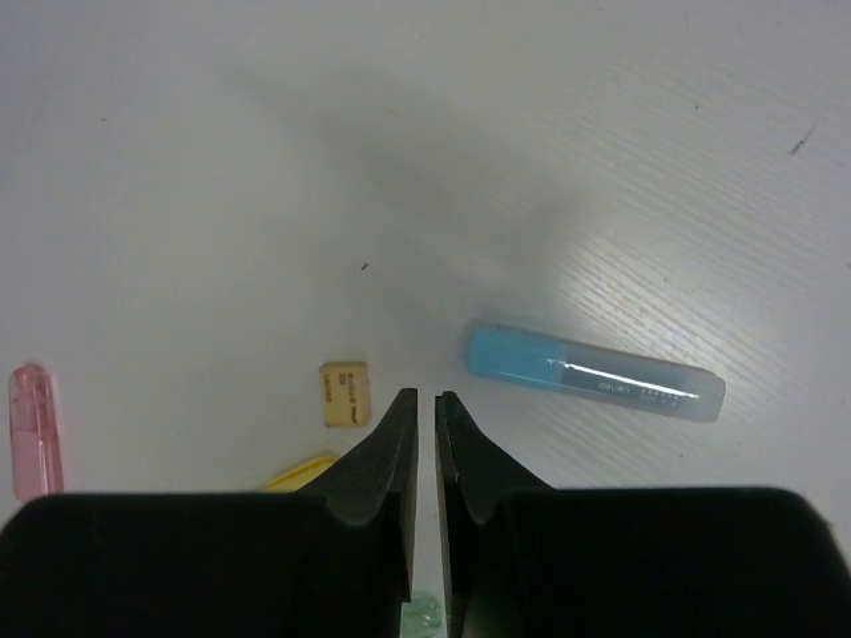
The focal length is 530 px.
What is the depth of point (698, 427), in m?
0.246
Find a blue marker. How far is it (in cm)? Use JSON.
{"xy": [509, 355], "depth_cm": 24.3}
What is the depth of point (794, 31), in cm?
21.7
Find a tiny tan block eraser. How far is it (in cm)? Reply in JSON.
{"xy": [343, 379], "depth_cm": 26.5}
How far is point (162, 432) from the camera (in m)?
0.303
